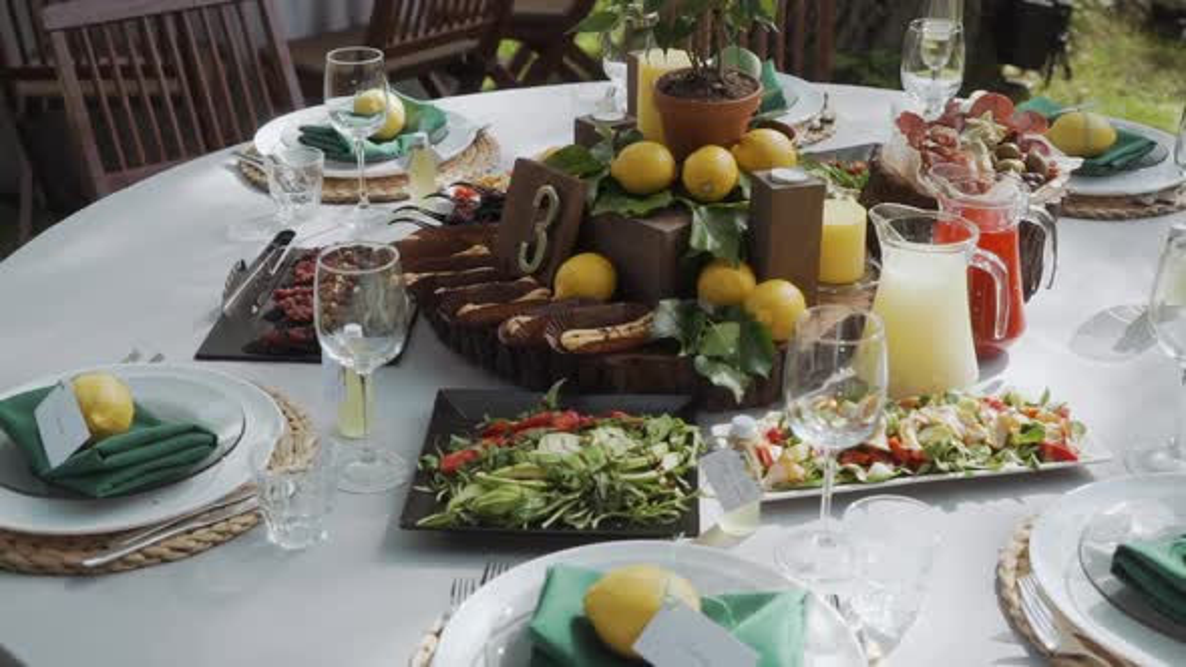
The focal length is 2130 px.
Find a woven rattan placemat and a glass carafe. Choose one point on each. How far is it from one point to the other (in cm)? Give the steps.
Woven rattan placemat: pixel (397, 183), depth ~ 260.4 cm
Glass carafe: pixel (998, 240), depth ~ 218.7 cm
Offset across the image ~ 66.1 cm
Depth offset = 260.4 - 218.7 = 41.7 cm
Distance = sqrt(offset across the image**2 + depth offset**2) = sqrt(66.1**2 + 41.7**2) = 78.2 cm
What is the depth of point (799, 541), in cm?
190.2
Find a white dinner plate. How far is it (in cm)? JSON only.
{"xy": [348, 169], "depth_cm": 262.7}
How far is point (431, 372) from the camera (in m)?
2.20
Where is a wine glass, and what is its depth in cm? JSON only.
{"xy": [831, 420], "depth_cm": 181.1}
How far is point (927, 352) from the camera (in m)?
2.09
